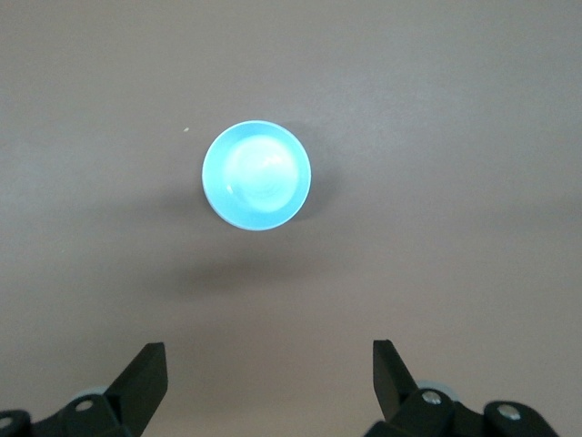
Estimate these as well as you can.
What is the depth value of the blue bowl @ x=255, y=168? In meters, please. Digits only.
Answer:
0.428
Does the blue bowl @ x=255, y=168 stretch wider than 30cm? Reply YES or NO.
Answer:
NO
